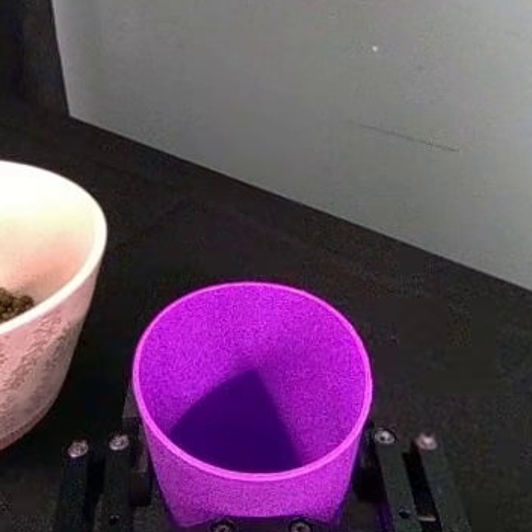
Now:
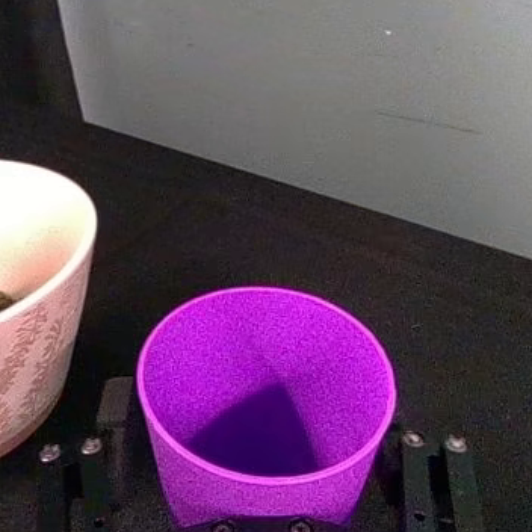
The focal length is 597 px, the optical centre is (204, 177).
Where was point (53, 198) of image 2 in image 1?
[61, 203]
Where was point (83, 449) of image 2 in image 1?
[112, 445]
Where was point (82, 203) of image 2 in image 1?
[92, 210]
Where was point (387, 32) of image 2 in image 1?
[374, 48]
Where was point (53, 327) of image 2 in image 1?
[65, 328]
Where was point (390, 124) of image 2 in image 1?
[372, 137]
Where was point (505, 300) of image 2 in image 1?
[477, 316]
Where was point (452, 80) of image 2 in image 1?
[434, 99]
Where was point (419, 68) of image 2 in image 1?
[403, 85]
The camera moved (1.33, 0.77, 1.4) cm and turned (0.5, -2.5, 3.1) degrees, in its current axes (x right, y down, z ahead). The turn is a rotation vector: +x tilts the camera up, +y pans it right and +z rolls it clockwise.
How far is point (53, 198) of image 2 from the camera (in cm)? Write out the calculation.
Same point in image 1: (61, 203)
Lens distortion: small
Without the rotation = (61, 203) rotated by (-0.5, 2.5, -3.1) degrees = (90, 215)
Disparity in x = 90 − 53 = 37 px
Pixels from centre = 90 − 204 = -114 px
Depth = (focal length × move right − pixels from centre × move ahead) ÷ disparity = (597 × 1.33 − (-114) × 1.4) ÷ 37 = (794.01 − (-159.6)) ÷ 37 = 953.61 ÷ 37 = 25.8 cm
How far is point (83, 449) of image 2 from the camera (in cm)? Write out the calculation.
Same point in image 1: (112, 445)
Lens distortion: small
Without the rotation = (112, 445) rotated by (-0.5, 2.5, -3.1) degrees = (153, 454)
Disparity in x = 153 − 83 = 70 px
Pixels from centre = 153 − 204 = -51 px
Depth = (focal length × move right − pixels from centre × move ahead) ÷ disparity = (597 × 1.33 − (-51) × 1.4) ÷ 70 = (794.01 − (-71.4)) ÷ 70 = 865.41 ÷ 70 = 12.4 cm
